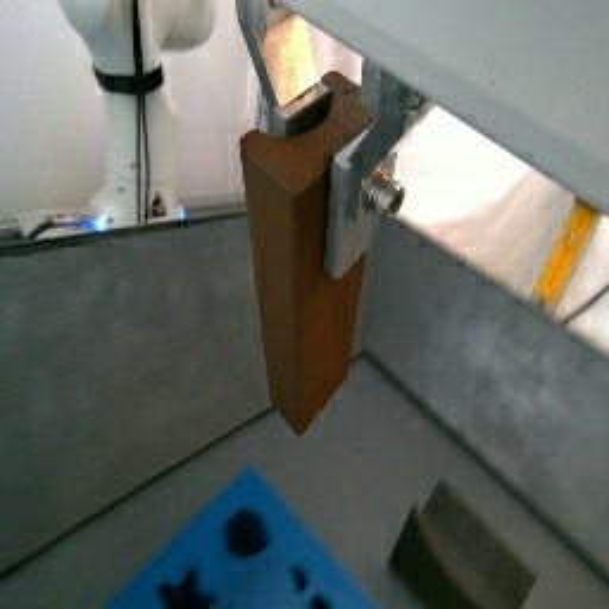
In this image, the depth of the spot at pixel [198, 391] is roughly 45.6cm.
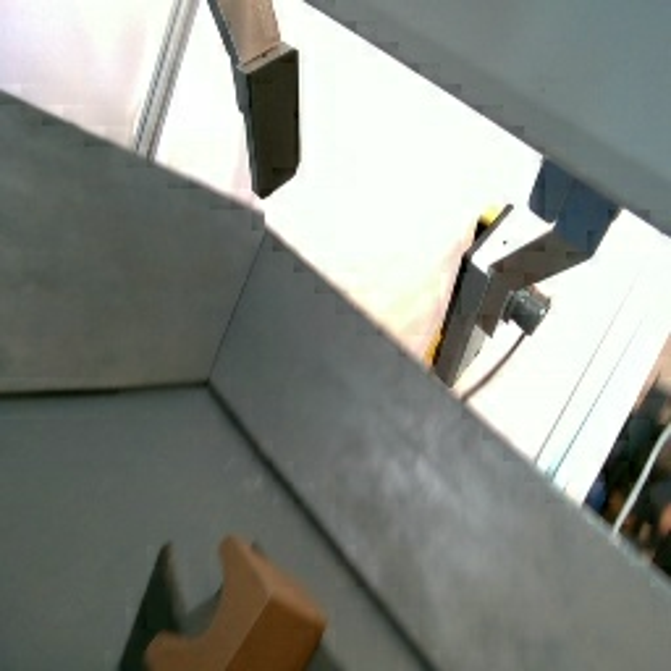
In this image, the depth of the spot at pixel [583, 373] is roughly 51.8cm.
